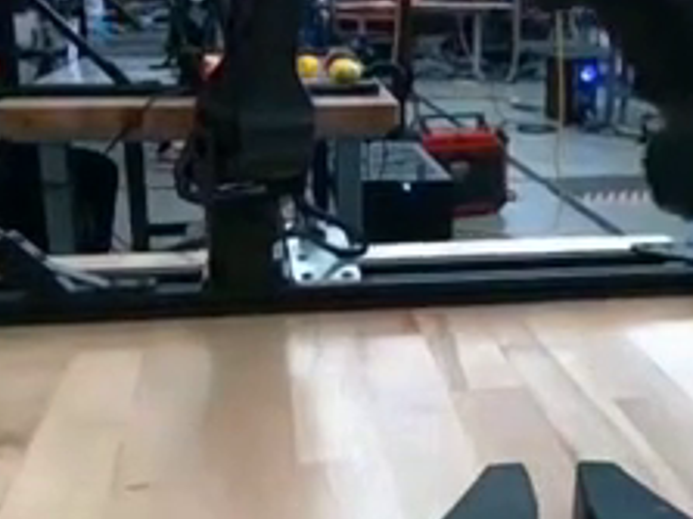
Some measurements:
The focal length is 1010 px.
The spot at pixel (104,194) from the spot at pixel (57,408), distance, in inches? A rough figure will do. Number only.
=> 69
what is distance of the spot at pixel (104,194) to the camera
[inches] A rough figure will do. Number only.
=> 91
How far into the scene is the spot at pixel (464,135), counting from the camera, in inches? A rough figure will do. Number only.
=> 156
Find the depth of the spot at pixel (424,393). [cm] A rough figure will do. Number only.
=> 60
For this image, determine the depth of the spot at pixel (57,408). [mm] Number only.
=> 600
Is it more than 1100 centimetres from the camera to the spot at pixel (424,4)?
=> no
